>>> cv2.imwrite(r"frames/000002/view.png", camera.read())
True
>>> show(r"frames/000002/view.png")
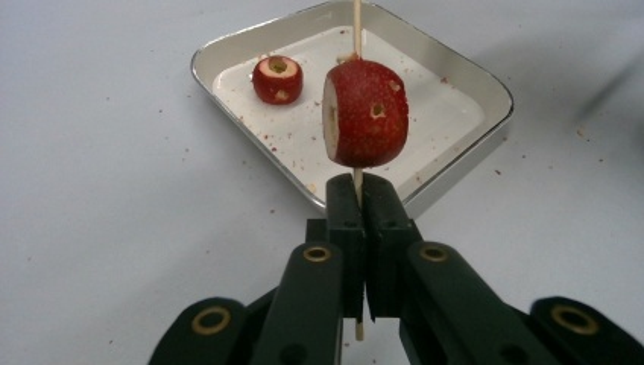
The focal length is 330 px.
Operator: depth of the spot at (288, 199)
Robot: 16.0 cm.
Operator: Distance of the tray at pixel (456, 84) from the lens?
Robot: 22.1 cm.
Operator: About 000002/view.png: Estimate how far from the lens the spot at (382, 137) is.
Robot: 7.7 cm.
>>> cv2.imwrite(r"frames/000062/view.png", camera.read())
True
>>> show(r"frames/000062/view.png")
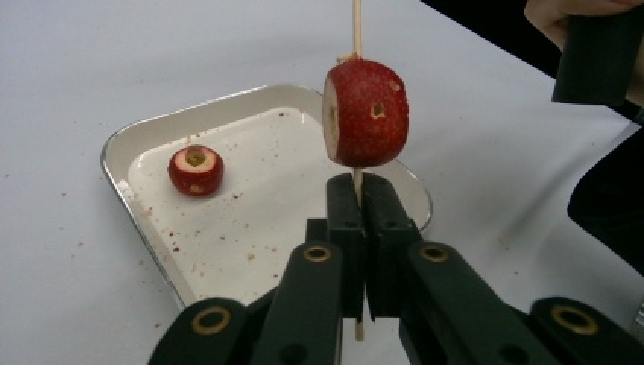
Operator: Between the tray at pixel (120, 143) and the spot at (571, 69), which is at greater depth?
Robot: The tray at pixel (120, 143).
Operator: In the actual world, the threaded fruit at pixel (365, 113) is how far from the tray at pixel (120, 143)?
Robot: 16.6 cm.
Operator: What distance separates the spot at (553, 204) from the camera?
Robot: 24.8 cm.
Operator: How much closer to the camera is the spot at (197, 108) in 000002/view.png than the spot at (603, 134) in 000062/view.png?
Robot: 14.2 cm.
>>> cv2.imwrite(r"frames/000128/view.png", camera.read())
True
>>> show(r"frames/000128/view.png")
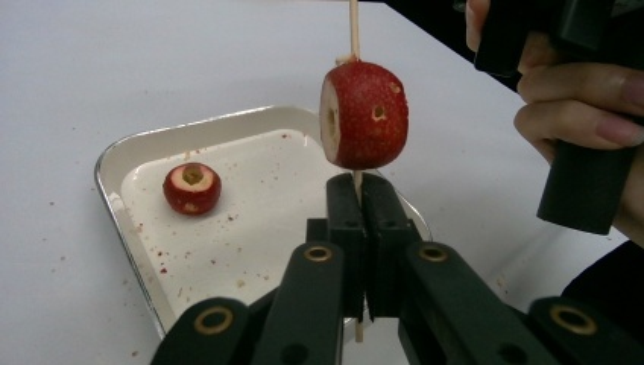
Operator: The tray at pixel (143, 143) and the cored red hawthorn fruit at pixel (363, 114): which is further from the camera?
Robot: The tray.
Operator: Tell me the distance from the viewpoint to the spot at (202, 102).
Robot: 25.4 cm.
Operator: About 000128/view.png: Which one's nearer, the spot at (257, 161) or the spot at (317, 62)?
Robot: The spot at (257, 161).
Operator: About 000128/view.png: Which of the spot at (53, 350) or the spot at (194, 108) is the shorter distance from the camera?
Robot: The spot at (53, 350).
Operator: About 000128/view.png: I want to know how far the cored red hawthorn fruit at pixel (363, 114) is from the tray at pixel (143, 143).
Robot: 16.4 cm.
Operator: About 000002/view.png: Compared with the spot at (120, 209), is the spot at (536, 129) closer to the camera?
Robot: No.
